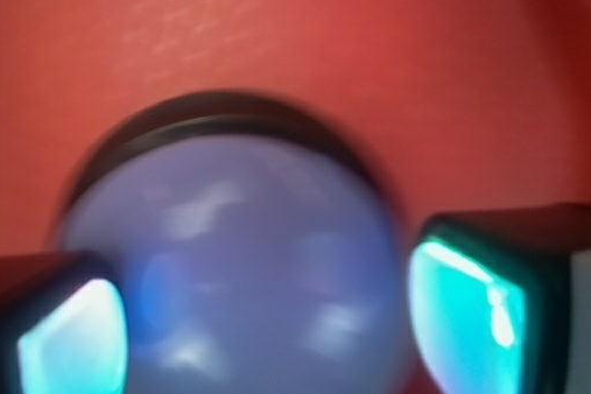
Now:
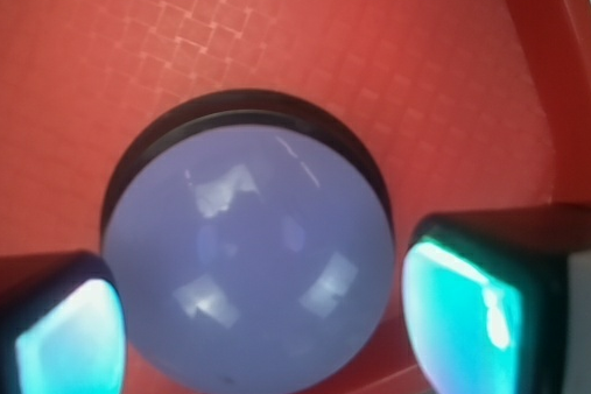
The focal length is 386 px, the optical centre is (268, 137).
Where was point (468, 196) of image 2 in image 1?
[480, 198]
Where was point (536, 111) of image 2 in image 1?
[551, 101]
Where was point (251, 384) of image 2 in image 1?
out of view
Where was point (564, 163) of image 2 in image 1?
[583, 157]
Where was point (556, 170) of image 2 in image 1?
[574, 165]
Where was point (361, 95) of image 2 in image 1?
[359, 91]
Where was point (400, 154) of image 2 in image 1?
[404, 155]
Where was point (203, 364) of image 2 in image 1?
out of view
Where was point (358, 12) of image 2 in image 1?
out of view
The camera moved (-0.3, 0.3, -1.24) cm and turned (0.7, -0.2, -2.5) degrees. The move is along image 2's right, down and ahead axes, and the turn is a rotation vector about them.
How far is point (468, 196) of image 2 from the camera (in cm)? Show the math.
Match in image 1: (480, 198)
Lens distortion: small
With the camera's turn undone = (480, 198) rotated by (-0.7, 0.2, 2.5) degrees = (479, 212)
Shift in y = 212 - 196 = 16 px
Pixels from centre = 212 - 137 = 75 px
Depth = (focal length * move down - pixels from centre * move ahead) / shift = (386 * 0.3 - 75 * (-1.24)) / 16 = (115.8 - (-93)) / 16 = 208.8 / 16 = 13.1 cm
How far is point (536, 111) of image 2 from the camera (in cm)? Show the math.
Match in image 1: (551, 101)
Lens distortion: too large to triangulate
Estimated depth ≈ 12.5 cm
